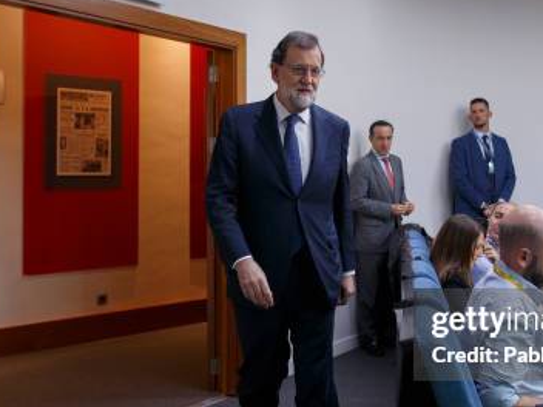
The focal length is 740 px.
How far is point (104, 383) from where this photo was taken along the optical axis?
424 cm

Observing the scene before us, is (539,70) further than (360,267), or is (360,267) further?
(539,70)

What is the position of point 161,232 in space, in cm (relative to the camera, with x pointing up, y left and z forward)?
(-23, 88, 600)

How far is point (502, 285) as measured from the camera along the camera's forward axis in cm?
178

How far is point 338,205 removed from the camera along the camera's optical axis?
2.41m

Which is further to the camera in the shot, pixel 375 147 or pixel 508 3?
pixel 508 3

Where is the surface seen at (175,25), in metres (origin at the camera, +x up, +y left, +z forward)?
(0.83, 0.45, 3.54)

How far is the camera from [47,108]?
5.33 meters

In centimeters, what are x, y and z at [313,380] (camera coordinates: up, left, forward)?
(-53, -13, 220)

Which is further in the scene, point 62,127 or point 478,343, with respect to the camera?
point 62,127

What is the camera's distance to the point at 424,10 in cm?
569

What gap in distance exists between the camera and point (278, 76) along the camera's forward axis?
2.32 m

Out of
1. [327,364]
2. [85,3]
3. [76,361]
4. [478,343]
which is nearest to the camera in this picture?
[478,343]

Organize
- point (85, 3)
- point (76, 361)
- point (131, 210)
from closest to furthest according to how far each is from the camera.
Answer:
point (85, 3) → point (76, 361) → point (131, 210)

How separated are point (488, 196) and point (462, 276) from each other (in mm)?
2851

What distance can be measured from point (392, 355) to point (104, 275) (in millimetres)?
2246

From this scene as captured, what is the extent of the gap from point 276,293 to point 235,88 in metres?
1.87

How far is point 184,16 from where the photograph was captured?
3.62m

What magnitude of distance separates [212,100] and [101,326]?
231cm

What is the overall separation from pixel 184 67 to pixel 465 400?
5017 mm

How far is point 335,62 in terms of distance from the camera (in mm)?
4748

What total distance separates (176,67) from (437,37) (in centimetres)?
207

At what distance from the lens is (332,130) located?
238 cm
